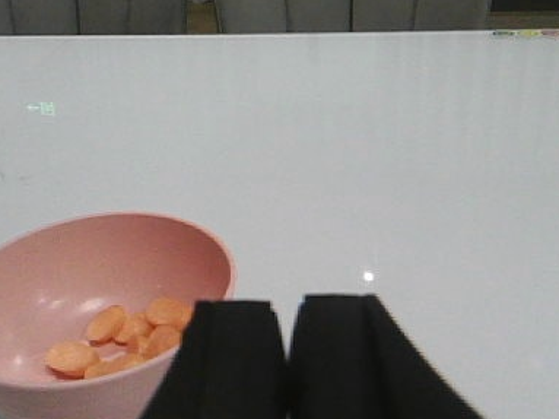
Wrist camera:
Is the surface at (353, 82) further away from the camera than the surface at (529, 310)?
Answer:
yep
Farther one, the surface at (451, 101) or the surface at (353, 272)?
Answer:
the surface at (451, 101)
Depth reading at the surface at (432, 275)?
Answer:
43.7 centimeters
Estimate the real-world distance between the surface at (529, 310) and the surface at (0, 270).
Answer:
28.3 centimeters
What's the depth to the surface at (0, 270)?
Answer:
36.8 centimeters
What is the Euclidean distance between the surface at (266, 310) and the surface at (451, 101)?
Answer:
60.2 centimeters
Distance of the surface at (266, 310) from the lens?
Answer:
10.8 centimeters
